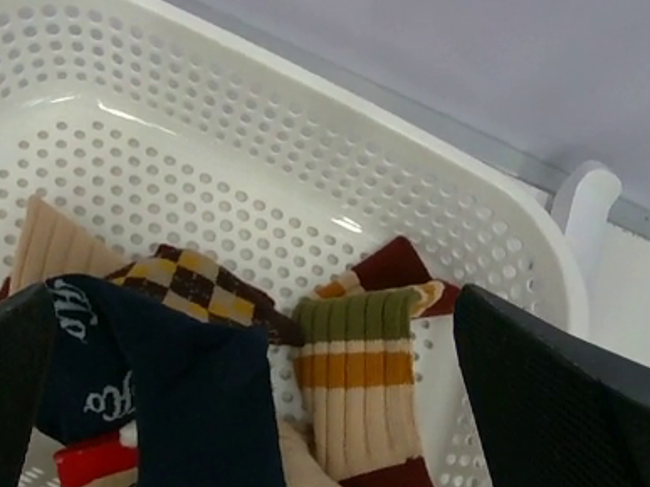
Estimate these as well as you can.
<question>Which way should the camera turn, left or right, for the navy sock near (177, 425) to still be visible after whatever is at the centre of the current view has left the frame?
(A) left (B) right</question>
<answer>A</answer>
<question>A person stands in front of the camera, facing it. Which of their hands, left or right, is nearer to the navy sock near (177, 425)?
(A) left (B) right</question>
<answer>B</answer>
